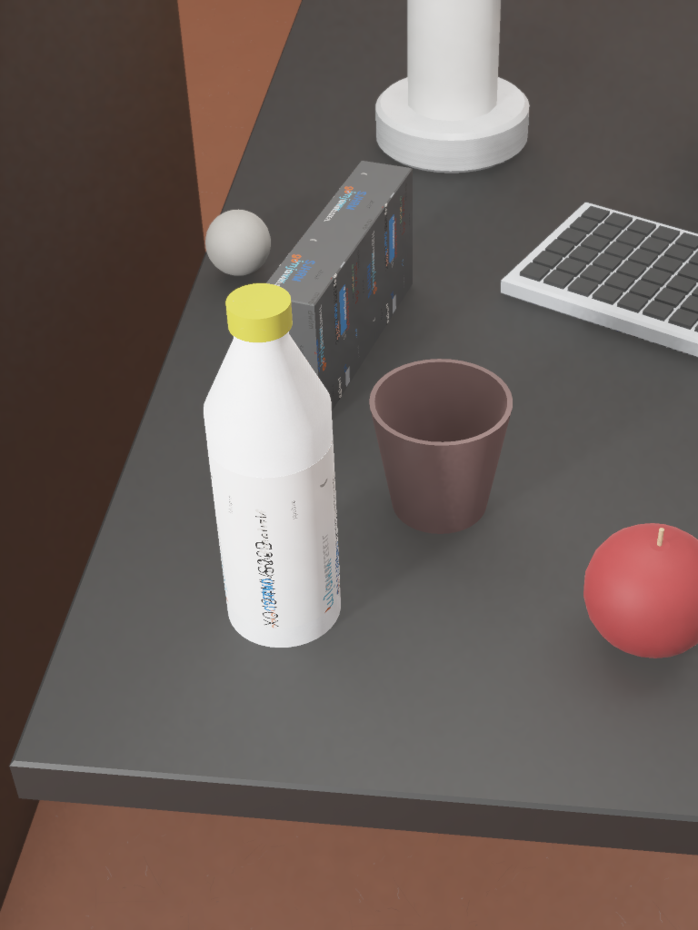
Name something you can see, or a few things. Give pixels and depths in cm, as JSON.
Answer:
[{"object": "ball", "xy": [238, 242], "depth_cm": 100.2}, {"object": "box", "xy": [351, 272], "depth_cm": 88.3}]

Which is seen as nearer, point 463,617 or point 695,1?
point 463,617

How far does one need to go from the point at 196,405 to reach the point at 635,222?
1.206 feet

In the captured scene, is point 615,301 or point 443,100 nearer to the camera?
point 615,301

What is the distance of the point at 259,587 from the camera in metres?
0.721

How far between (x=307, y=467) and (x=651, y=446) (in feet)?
0.928

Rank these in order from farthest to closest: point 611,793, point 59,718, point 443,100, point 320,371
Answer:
point 443,100 → point 320,371 → point 59,718 → point 611,793

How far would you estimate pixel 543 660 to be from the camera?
2.412 ft

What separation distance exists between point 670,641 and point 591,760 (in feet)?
0.237

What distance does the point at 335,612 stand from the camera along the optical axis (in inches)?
29.84

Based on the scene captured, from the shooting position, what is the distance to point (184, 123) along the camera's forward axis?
219.1 centimetres

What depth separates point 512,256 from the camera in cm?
104.4

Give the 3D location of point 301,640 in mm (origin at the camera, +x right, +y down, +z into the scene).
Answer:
(-25, 94, 747)

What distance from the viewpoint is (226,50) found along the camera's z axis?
332.7 centimetres

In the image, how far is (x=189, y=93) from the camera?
3.153 m

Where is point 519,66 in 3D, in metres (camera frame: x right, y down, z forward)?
(0.158, -0.370, 1.300)

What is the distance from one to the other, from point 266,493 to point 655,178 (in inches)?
23.15

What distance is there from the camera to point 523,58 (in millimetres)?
1314
